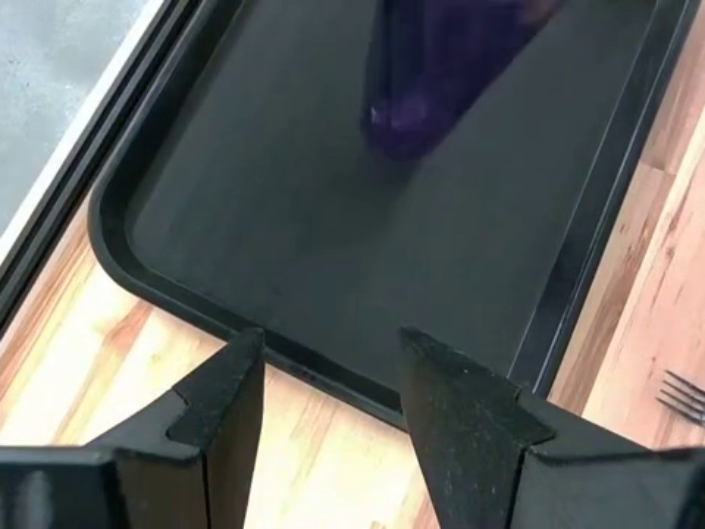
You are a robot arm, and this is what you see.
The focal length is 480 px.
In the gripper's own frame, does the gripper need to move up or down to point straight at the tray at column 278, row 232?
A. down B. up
A
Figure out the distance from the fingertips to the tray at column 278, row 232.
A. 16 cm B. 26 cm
B
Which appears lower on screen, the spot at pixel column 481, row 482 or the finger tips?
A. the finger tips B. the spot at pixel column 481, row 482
B
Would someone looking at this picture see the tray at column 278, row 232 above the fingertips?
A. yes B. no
A
